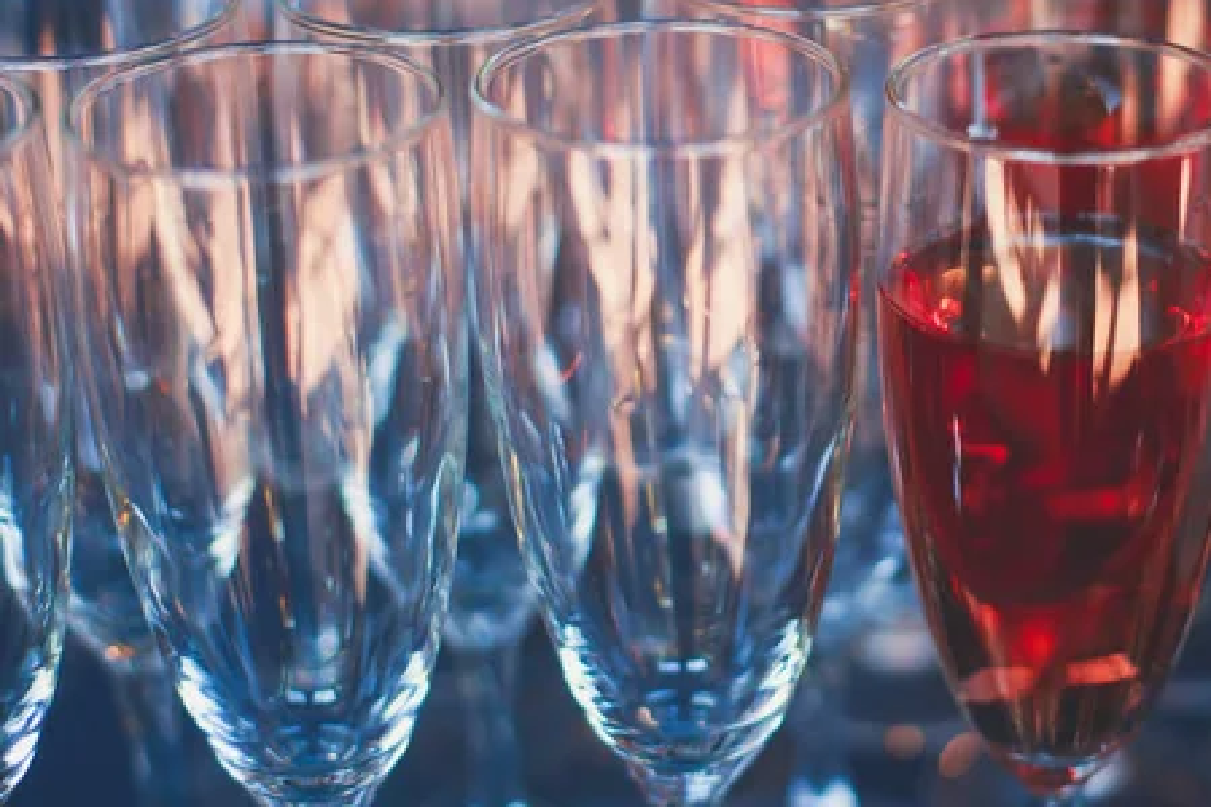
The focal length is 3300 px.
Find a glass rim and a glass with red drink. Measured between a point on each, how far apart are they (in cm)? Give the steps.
Glass rim: pixel (254, 170), depth: about 43.0 cm
Glass with red drink: pixel (1061, 369), depth: about 45.0 cm
Difference in the image plane: about 11.0 cm
Depth difference = 45.0 - 43.0 = 2.0 cm
Total distance = sqrt(difference in the image plane^2 + depth difference^2) = sqrt(11.0^2 + 2.0^2) = 11.2 cm
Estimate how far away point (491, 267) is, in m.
0.446
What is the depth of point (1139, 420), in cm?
45.2
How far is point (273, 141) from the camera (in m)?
0.468
